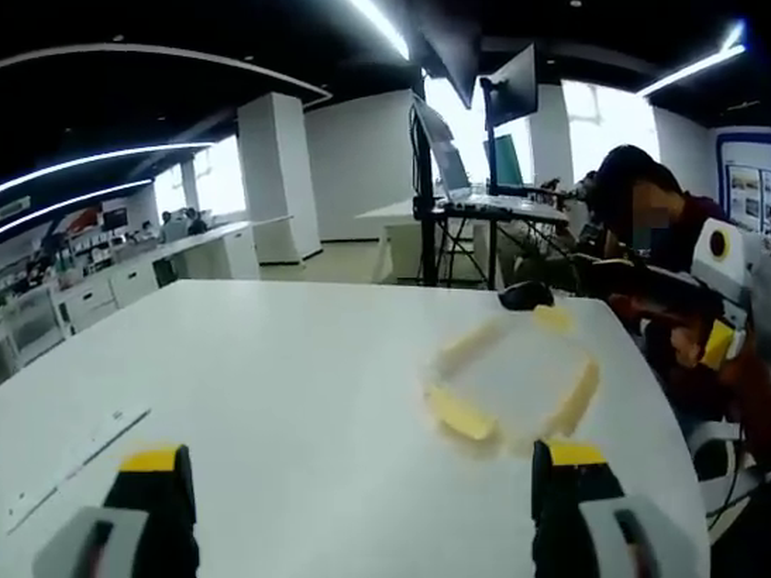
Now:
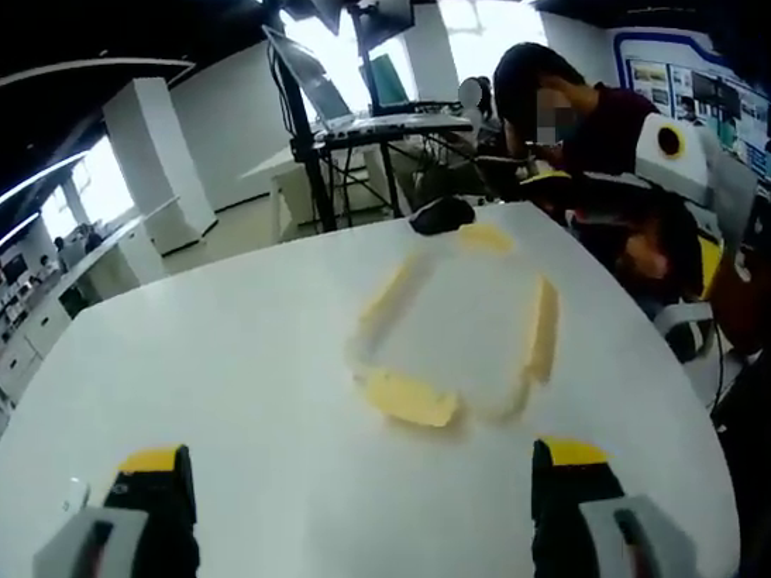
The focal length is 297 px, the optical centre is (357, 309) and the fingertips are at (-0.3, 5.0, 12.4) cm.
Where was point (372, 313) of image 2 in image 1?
[449, 352]
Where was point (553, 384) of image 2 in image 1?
[573, 436]
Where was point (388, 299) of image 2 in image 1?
[463, 346]
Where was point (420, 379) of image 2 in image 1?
[473, 404]
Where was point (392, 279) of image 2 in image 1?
[471, 333]
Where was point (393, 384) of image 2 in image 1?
[452, 402]
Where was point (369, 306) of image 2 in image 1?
[447, 347]
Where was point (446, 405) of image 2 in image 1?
[486, 424]
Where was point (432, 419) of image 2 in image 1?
[473, 430]
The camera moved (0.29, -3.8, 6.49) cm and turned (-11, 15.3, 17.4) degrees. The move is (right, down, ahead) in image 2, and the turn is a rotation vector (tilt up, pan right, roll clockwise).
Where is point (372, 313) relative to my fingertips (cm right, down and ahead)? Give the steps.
In image 1: (449, 352)
Lens distortion: small
Without the rotation = (449, 352) rotated by (11, -15.3, -17.4) degrees = (367, 278)
Parallax in y = 278 - 313 = -35 px
Pixels from centre = 278 - 309 = -31 px
Depth = (focal length * move down - pixels from centre * move ahead) / parallax = (297 * (-3.8) - (-31) * 6.49) / (-35) = (-1128.6 - (-201.19)) / (-35) = -927.41 / (-35) = 26.5 cm
Right of the camera = (x - centre x) * depth / focal length = (372 - 357) * 26.5 / 297 = 1.3 cm
Down from the camera = (y - centre y) * depth / focal length = (313 - 309) * 26.5 / 297 = 0.4 cm
Offset = (right, down, depth) - fingertips = (1.3, 0.4, 26.5) - (-0.3, 5.0, 12.4) = (1.6, -4.6, 14.1) cm
Between the fingers? no
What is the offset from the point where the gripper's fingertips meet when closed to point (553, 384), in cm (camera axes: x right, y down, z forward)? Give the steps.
In image 1: (573, 436)
Lens distortion: too large to triangulate
Depth ~ 17.9 cm
Right of the camera ~ 14.4 cm
Down from the camera ~ 5.5 cm
Offset = (right, down, depth) - fingertips = (14.4, 5.5, 17.9) - (-0.3, 5.0, 12.4) = (14.7, 0.5, 5.5) cm
Between the fingers? no
